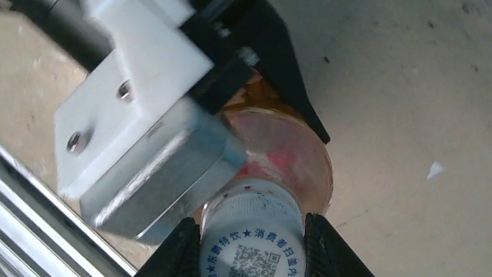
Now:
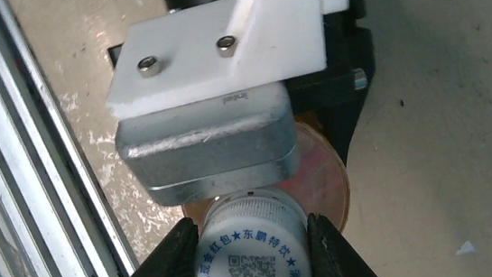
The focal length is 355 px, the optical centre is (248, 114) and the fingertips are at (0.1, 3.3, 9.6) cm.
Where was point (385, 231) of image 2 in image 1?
[356, 181]
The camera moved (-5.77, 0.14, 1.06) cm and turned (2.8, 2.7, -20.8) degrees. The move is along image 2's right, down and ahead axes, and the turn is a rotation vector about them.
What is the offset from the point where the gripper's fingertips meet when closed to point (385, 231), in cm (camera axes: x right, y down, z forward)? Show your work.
Match in image 1: (356, 181)
Lens distortion: small
Without the rotation = (356, 181) rotated by (-2.8, -2.7, 20.8) degrees = (306, 229)
Parallax in x = 306 − 385 = -79 px
Pixels from centre = 306 − 248 = 58 px
Depth = (focal length × move right − pixels from centre × move ahead) / parallax = (355 × (-5.77) − 58 × 1.06) / (-79) = (-2048.35 − 61.48) / (-79) = -2109.83 / (-79) = 26.7 cm
Right of the camera = (x − centre x) × depth / focal length = (385 − 248) × 26.7 / 355 = 10.3 cm
Down from the camera = (y − centre y) × depth / focal length = (231 − 114) × 26.7 / 355 = 8.8 cm
From the fingertips = (right, down, depth) − fingertips = (10.3, 8.8, 26.7) − (0.1, 3.3, 9.6) = (10.2, 5.5, 17.1) cm
Would the fingertips close on that exact spot? no
